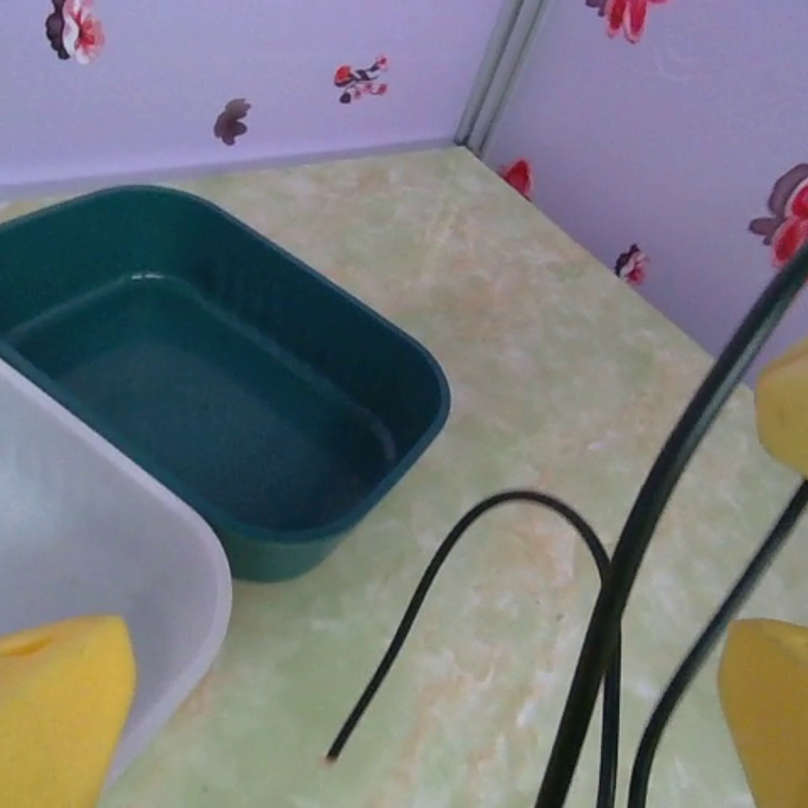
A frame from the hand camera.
Prompt: Would a person carrying the white tray located at 19,522 over to the teal tray located at 255,386 have to move it toward the right or the left side of the photo? Answer in JSON.
Response: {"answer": "right"}

Prompt: To get the white tray located at 19,522 to the teal tray located at 255,386, which way does it have to go in the frame: down or up? Answer in JSON.
Response: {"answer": "up"}

